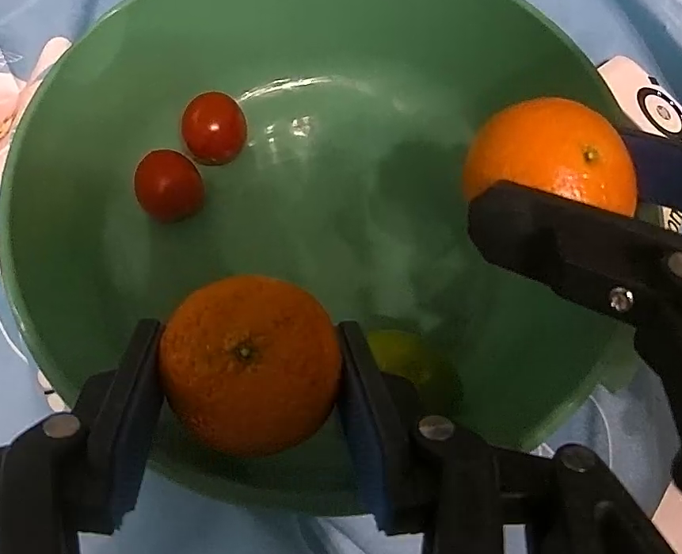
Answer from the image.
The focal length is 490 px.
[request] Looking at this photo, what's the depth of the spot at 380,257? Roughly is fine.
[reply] around 7 inches
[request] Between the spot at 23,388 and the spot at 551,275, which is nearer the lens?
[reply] the spot at 551,275
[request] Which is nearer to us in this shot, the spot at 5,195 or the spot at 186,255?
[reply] the spot at 5,195
